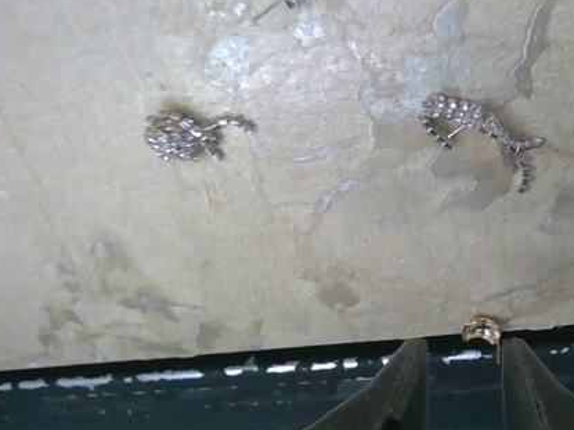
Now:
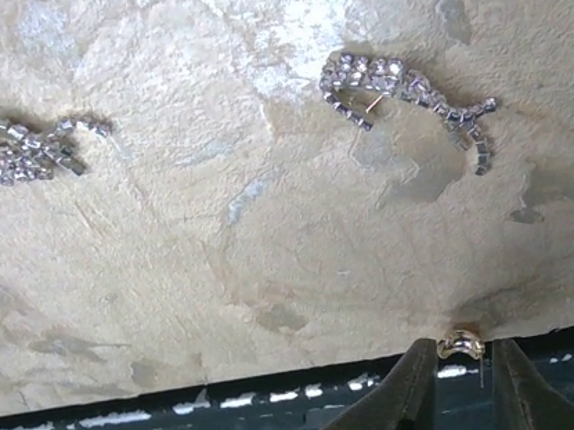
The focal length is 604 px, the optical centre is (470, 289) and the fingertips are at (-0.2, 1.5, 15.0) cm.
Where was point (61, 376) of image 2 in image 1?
[135, 331]
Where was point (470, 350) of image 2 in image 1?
[488, 337]
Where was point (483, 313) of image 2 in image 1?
[502, 306]
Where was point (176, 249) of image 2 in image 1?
[271, 228]
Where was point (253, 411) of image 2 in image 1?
[294, 377]
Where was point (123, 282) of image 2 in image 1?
[219, 251]
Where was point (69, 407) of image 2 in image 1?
[131, 361]
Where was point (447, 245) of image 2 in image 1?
[485, 246]
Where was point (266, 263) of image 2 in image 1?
[340, 246]
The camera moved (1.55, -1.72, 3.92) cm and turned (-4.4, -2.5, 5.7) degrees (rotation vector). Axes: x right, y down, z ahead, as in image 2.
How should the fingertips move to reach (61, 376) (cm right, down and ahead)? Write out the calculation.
Same point in image 1: (135, 331)
Lens distortion: small
With the camera's turn undone = (135, 331) rotated by (4.4, 2.5, -5.7) degrees = (173, 315)
Disparity in x = 173 - 61 = 112 px
Pixels from centre = 173 - 470 = -297 px
Depth = (focal length · move right - pixels from centre · move ahead) / disparity = (604 · 1.55 - (-297) · 3.92) / 112 = (936.2 - (-1164.24)) / 112 = 2100.44 / 112 = 18.8 cm
Right of the camera ≈ -12.9 cm
Down from the camera ≈ 2.8 cm
From the fingertips = (right, down, depth) - fingertips = (-12.9, 2.8, 18.8) - (-0.2, 1.5, 15.0) = (-12.7, 1.3, 3.8) cm
Between the fingers? no
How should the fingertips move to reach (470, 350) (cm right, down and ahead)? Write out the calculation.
Same point in image 1: (488, 337)
Lens distortion: small
With the camera's turn undone = (488, 337) rotated by (4.4, 2.5, -5.7) degrees = (517, 287)
Disparity in y = 287 - 350 = -63 px
Pixels from centre = 287 - 289 = -2 px
Depth = (focal length · move down - pixels from centre · move ahead) / disparity = (604 · (-1.72) - (-2) · 3.92) / (-63) = (-1038.88 - (-7.84)) / (-63) = -1031.04 / (-63) = 16.4 cm
Right of the camera = (x - centre x) · depth / focal length = (470 - 470) · 16.4 / 604 = 0.0 cm
Down from the camera = (y - centre y) · depth / focal length = (350 - 289) · 16.4 / 604 = 1.7 cm
From the fingertips = (right, down, depth) - fingertips = (0.0, 1.7, 16.4) - (-0.2, 1.5, 15.0) = (0.2, 0.2, 1.4) cm
Between the fingers? maybe
